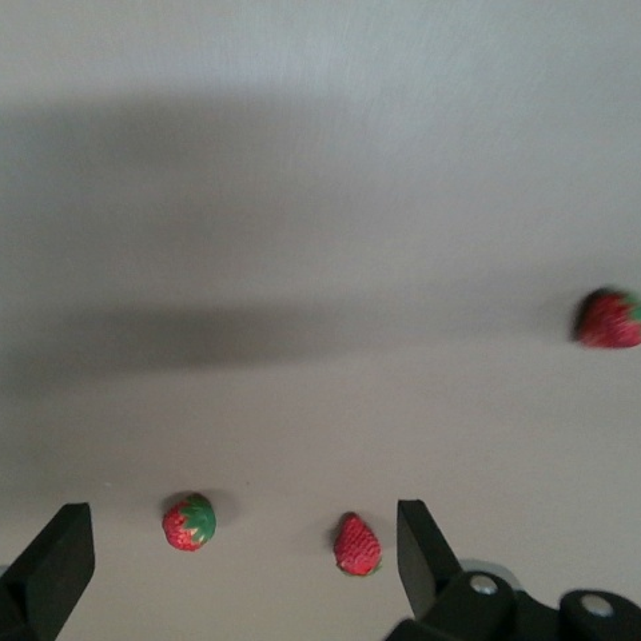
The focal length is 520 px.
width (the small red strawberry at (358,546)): 3 centimetres
